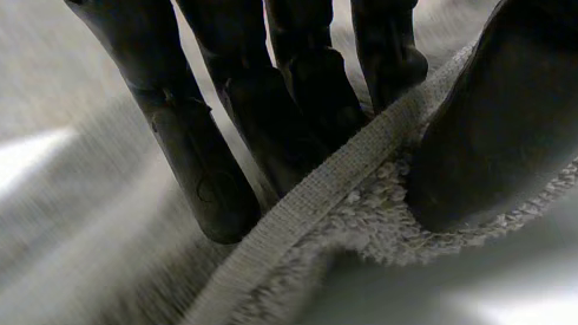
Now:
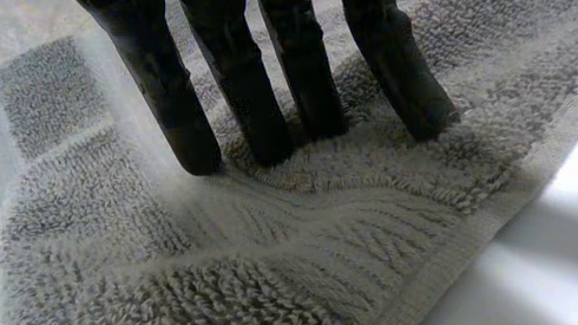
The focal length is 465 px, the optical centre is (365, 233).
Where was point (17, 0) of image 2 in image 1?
out of view
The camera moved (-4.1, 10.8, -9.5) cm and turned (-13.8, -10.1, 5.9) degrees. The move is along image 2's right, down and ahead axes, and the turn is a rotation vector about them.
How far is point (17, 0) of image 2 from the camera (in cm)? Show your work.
Match in image 1: out of view, so can't triangulate
Depth by eye ≈ 52.3 cm
